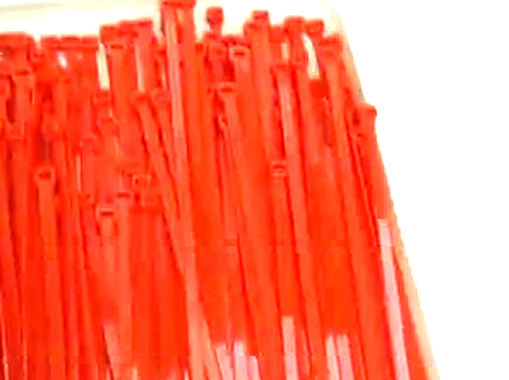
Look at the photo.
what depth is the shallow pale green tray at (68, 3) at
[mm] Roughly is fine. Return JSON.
{"answer_mm": 337}
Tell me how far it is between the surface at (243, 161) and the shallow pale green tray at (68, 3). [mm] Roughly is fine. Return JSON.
{"answer_mm": 122}
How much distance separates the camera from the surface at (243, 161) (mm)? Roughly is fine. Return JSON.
{"answer_mm": 317}
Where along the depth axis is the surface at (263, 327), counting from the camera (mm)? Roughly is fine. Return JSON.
{"answer_mm": 296}
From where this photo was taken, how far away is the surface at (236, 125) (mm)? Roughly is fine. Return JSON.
{"answer_mm": 321}
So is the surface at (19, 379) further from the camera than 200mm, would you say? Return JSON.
{"answer": true}
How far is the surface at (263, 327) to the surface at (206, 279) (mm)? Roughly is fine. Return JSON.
{"answer_mm": 33}
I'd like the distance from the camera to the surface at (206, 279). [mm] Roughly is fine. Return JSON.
{"answer_mm": 298}
